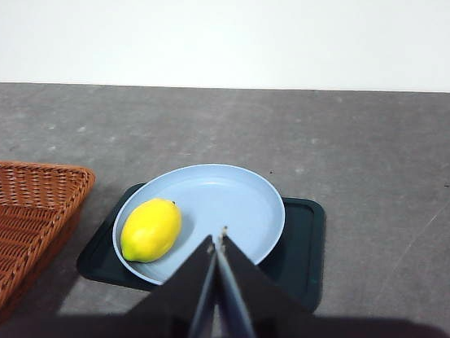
Question: Imagine wiping the image blank with a sideways stroke beginning at the right border. Does the lemon vanish ahead of the centre point?
Answer: no

Question: If the hand sits mid-frame, which side of it, left or right, has more room to spare because of the black tray at column 304, row 248?
Answer: left

